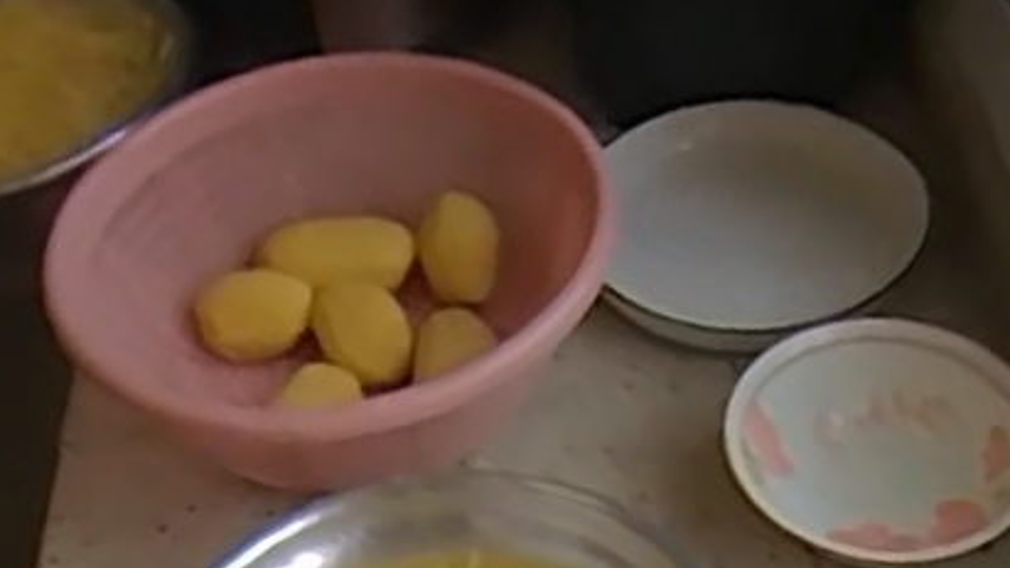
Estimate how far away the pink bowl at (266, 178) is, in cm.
86.2
